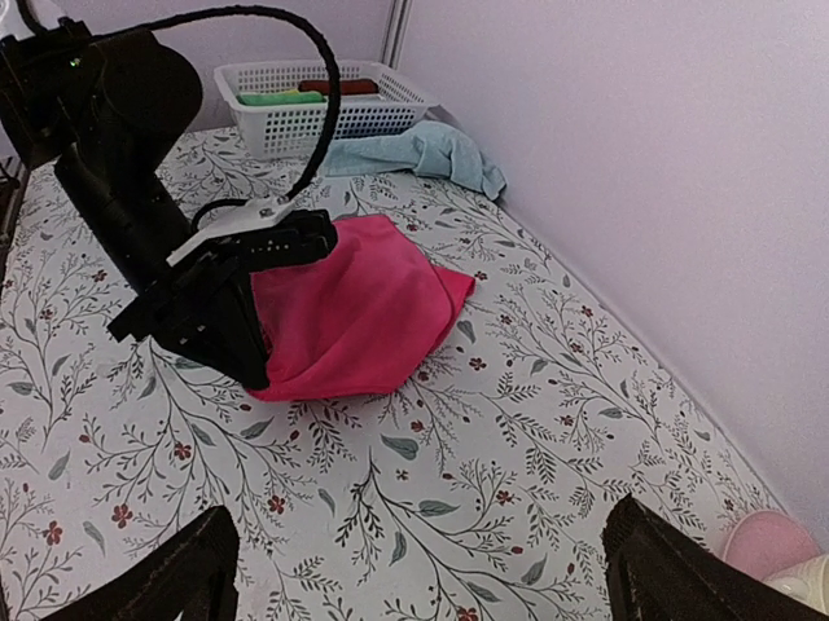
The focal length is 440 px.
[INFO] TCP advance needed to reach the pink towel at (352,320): 27.1 centimeters
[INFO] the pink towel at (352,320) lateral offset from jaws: left 5.4 centimeters
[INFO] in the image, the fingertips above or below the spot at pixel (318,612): above
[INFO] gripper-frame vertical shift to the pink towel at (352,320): down 8.1 centimeters
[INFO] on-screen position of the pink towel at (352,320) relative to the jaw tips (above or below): above
